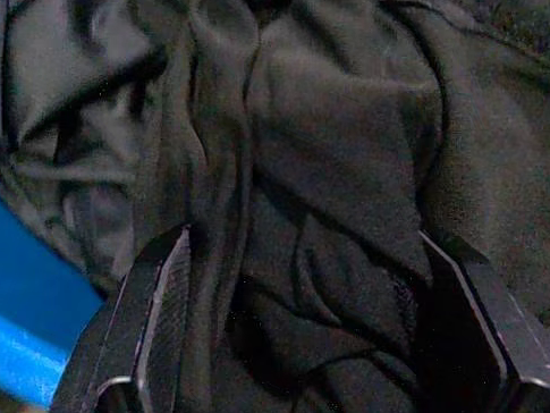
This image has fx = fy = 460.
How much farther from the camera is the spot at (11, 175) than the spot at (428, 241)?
0.051m
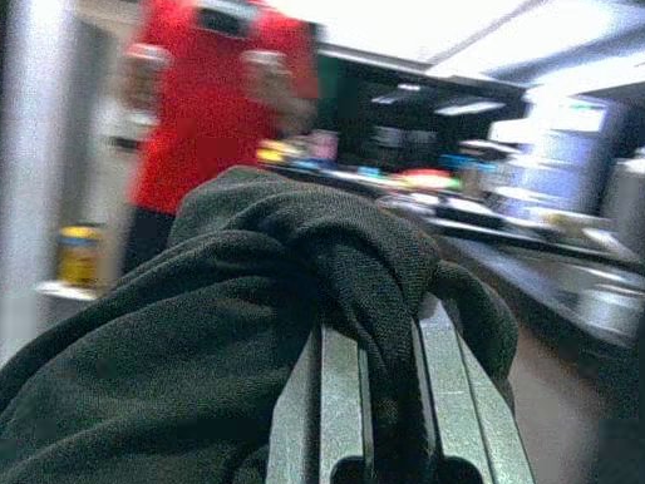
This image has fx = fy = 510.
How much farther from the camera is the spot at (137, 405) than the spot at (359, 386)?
0.023m
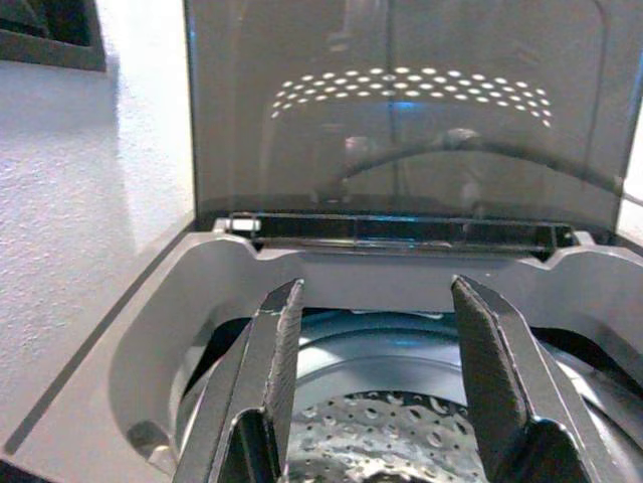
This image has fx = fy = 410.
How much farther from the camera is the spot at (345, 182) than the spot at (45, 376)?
0.205m
